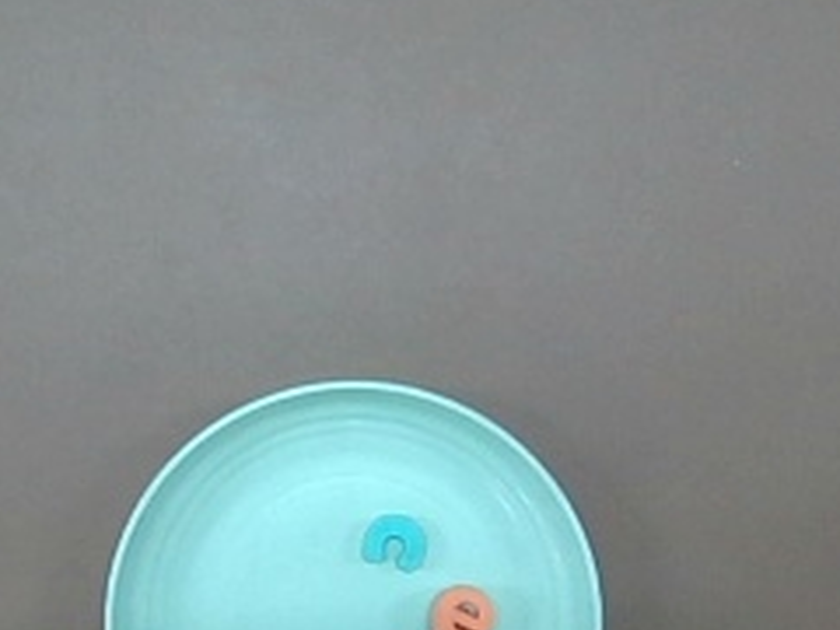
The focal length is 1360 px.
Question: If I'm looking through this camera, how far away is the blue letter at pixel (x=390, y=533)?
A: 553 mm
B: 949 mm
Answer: A

